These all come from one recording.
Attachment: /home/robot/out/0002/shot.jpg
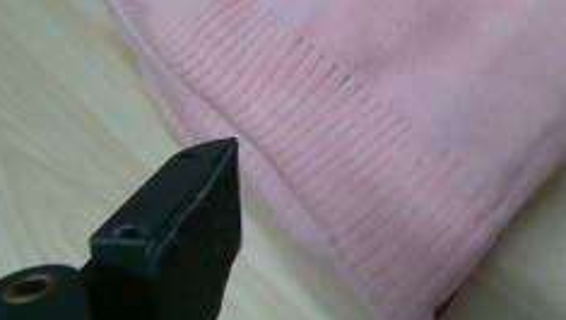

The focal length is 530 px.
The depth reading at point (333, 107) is seventeen centimetres.
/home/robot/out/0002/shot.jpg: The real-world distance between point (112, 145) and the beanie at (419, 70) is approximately thirteen centimetres.
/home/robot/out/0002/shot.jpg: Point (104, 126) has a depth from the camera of twenty-three centimetres.
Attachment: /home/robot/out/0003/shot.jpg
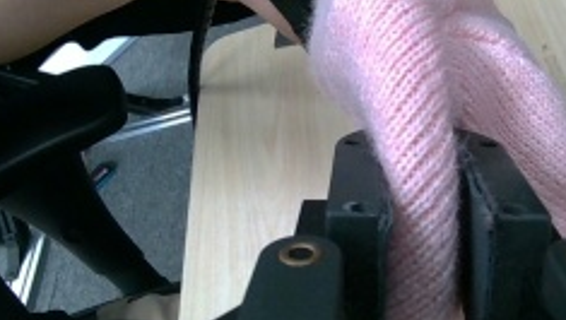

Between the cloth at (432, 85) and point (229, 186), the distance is thirty-three centimetres.
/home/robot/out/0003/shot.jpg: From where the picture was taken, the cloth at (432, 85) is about eight centimetres away.
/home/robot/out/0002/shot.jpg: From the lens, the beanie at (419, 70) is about sixteen centimetres away.
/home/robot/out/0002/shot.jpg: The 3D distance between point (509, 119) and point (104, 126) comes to seventeen centimetres.
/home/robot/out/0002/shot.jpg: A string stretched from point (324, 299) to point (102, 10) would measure eighteen centimetres.
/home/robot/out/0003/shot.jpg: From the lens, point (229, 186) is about forty centimetres away.
